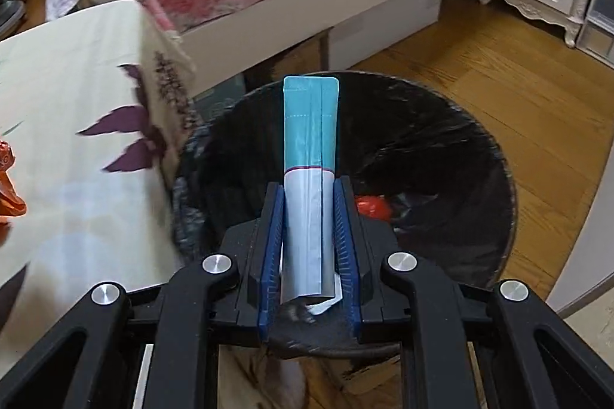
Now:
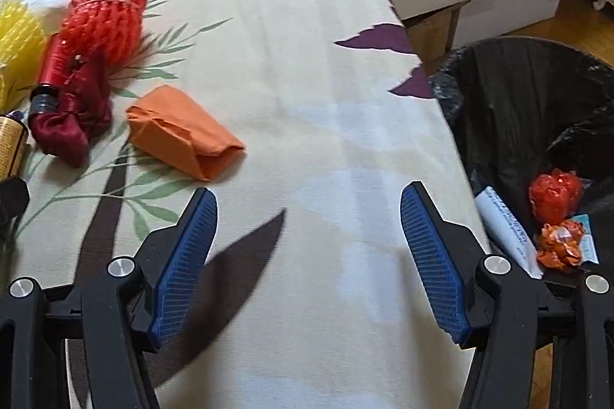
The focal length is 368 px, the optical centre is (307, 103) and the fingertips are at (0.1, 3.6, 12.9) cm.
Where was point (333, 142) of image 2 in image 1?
[60, 214]
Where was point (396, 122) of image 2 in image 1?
[102, 195]
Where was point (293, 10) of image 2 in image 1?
[62, 106]
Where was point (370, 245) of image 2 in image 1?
[71, 289]
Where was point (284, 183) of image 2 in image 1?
[29, 245]
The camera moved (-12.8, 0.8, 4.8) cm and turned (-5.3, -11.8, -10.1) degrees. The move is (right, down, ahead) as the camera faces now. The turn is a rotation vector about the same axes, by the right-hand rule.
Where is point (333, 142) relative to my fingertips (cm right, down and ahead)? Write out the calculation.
In image 1: (60, 214)
Lens distortion: too large to triangulate
Depth ≈ 16.0 cm
Right of the camera = (x - centre x) * depth / focal length = (333 - 307) * 16.0 / 368 = 1.1 cm
Down from the camera = (y - centre y) * depth / focal length = (142 - 103) * 16.0 / 368 = 1.7 cm
Offset = (right, down, depth) - fingertips = (1.1, 1.7, 16.0) - (0.1, 3.6, 12.9) = (1.0, -1.9, 3.1) cm
Is that point where the fingertips would close? no
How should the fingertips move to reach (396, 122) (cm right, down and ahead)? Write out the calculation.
In image 1: (102, 195)
Lens distortion: too large to triangulate
Depth ≈ 16.8 cm
Right of the camera = (x - centre x) * depth / focal length = (396 - 307) * 16.8 / 368 = 4.1 cm
Down from the camera = (y - centre y) * depth / focal length = (122 - 103) * 16.8 / 368 = 0.9 cm
Offset = (right, down, depth) - fingertips = (4.1, 0.9, 16.8) - (0.1, 3.6, 12.9) = (4.0, -2.7, 3.9) cm
Is that point where the fingertips would close? no
